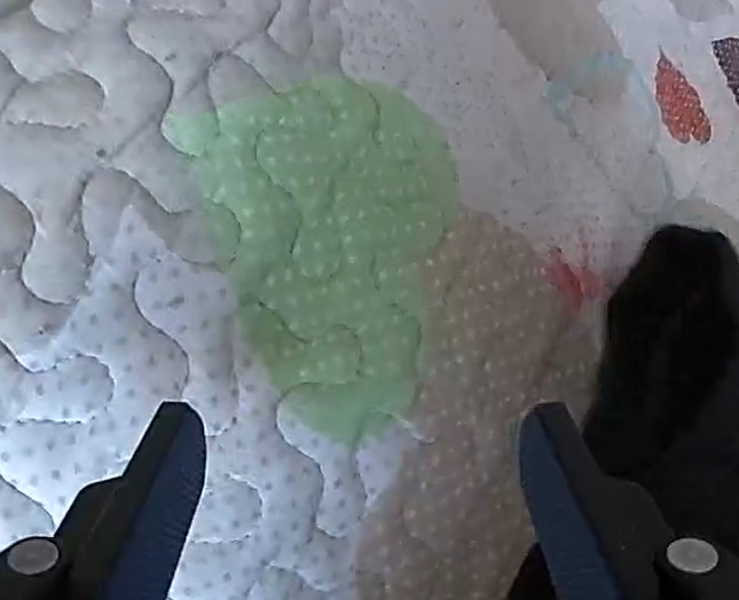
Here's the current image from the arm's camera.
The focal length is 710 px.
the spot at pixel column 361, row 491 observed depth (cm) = 17.1
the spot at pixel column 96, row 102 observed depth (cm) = 14.2
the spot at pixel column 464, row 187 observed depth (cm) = 21.2
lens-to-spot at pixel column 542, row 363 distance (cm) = 21.4
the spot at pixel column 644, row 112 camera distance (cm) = 31.5
